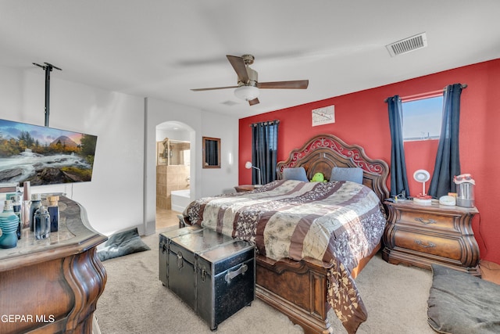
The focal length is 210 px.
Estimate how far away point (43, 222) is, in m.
0.905
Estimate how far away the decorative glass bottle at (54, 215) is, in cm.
99.2
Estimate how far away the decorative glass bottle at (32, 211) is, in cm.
102.6
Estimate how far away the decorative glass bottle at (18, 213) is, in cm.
106.1
